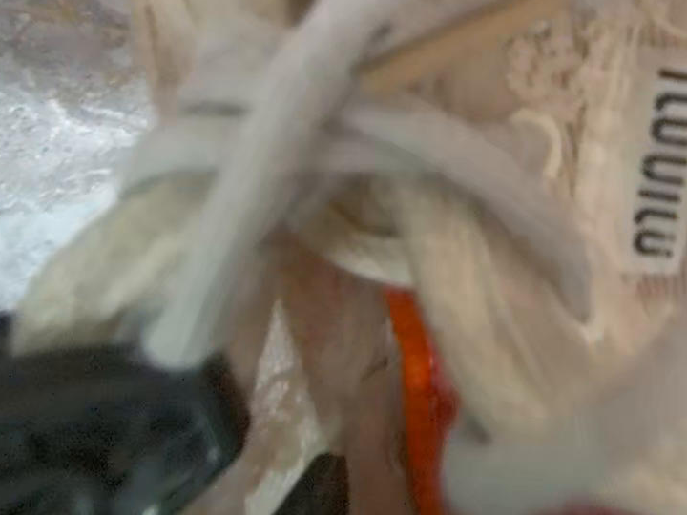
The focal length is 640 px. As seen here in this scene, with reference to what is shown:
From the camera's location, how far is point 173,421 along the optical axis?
0.243 feet

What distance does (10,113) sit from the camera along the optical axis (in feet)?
0.606

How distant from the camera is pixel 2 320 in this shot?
72mm

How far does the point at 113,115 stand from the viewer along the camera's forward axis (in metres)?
0.170

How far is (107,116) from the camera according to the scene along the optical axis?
17.1cm

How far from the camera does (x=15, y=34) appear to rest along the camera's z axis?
0.564ft

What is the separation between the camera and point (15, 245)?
20.6cm
